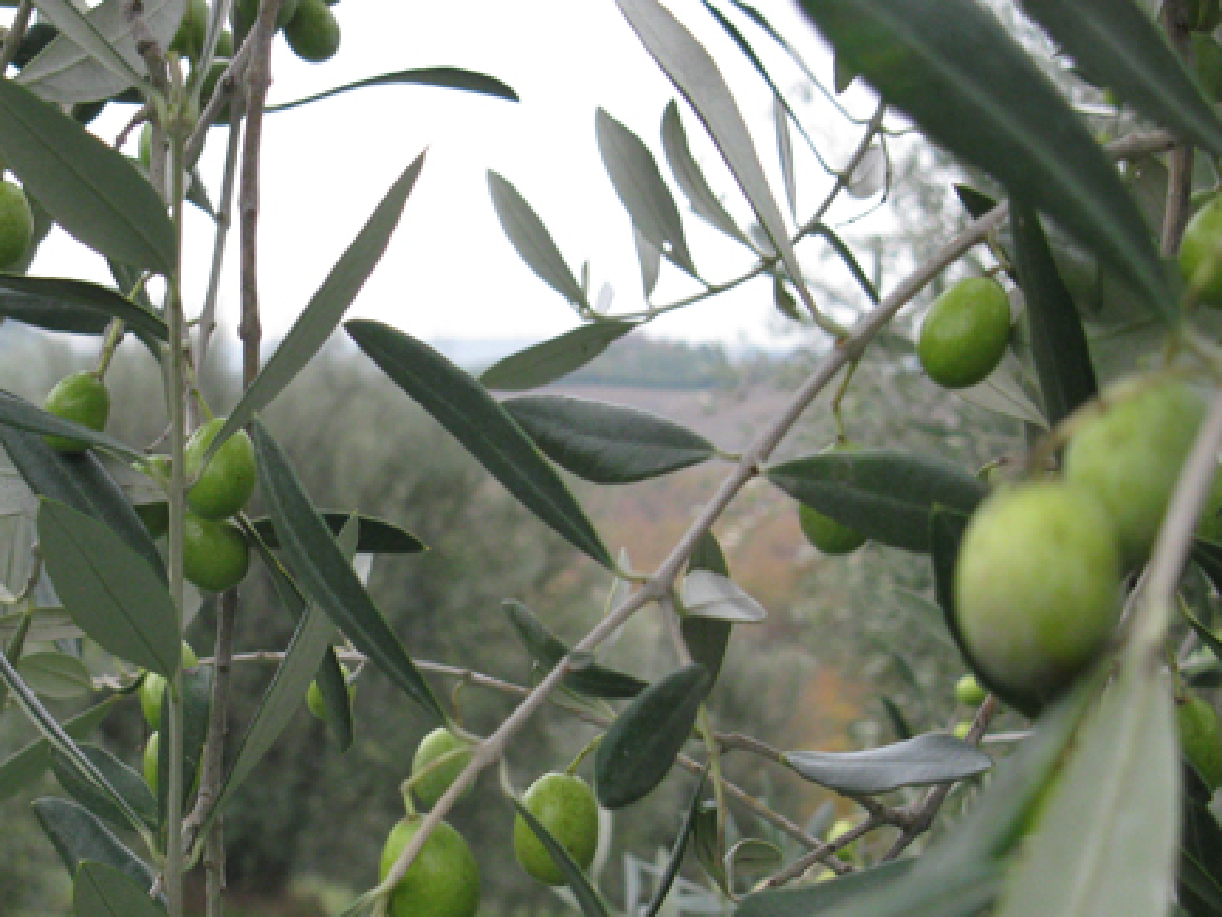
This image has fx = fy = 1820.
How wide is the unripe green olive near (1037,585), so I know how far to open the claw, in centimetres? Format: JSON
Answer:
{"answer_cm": 1.6}
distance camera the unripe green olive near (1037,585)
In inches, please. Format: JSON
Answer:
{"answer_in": 6.7}
